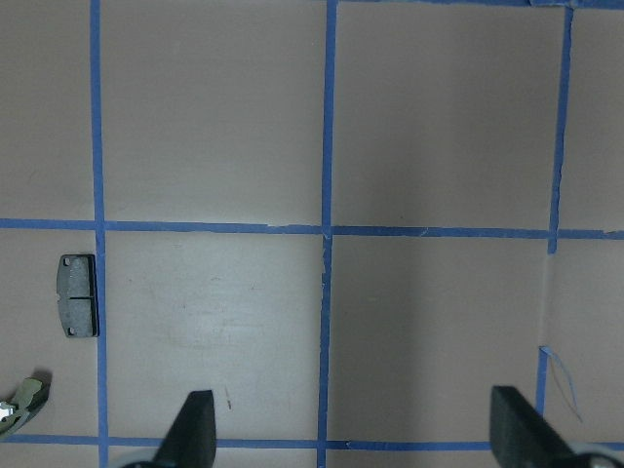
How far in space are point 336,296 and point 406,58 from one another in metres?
0.258

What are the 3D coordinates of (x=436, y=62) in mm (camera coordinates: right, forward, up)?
(125, 466, 178)

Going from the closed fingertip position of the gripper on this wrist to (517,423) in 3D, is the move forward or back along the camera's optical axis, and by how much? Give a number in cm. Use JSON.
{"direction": "back", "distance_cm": 3.6}

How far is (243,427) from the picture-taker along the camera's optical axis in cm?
49.9

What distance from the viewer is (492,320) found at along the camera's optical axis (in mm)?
492

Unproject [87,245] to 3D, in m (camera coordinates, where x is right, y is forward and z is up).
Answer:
(-0.240, 0.478, -0.010)

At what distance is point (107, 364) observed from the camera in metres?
0.490

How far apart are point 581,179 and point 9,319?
62.9cm

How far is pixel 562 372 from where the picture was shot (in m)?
0.498

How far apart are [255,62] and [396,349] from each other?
338 millimetres

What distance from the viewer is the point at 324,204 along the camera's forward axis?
47.8 cm

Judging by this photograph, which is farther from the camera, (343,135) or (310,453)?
(310,453)

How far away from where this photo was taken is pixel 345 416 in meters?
0.499

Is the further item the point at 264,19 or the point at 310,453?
the point at 310,453

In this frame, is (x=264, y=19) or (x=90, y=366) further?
(x=90, y=366)

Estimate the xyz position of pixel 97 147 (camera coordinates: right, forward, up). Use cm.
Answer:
(-22.5, 46.9, 9.2)

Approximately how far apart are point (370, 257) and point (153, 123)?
0.266 m

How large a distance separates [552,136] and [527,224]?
0.095 m

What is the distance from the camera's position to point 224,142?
47.1 cm

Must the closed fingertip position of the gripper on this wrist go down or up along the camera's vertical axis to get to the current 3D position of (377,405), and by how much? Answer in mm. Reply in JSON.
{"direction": "down", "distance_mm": 129}

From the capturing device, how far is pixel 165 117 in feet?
1.534

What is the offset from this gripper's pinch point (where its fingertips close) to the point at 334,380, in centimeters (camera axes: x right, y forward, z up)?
(1.0, 33.5, -10.1)

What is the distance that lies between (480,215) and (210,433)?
0.408 meters

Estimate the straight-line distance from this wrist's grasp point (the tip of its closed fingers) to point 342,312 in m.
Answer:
0.330

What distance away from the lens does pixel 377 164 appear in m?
0.475
